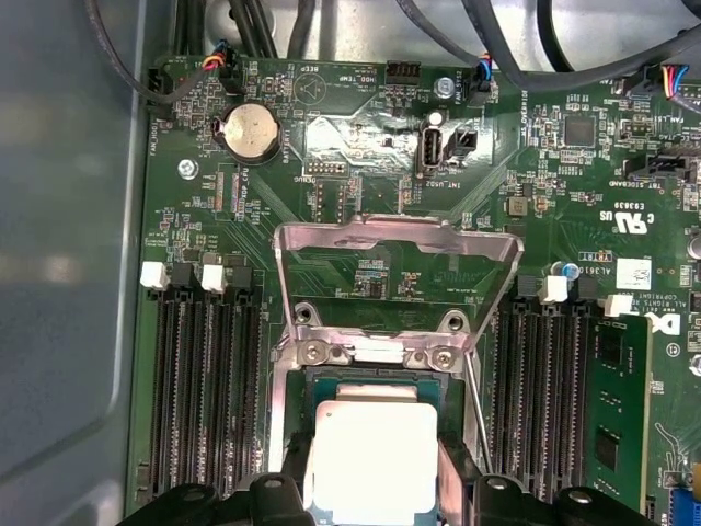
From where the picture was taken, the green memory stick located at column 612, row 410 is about 6in away.
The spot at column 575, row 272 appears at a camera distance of 6in.
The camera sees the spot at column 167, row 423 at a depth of 6in.
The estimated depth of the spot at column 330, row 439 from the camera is 6in.
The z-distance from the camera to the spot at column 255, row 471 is 6in.
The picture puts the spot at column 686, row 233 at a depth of 6in.
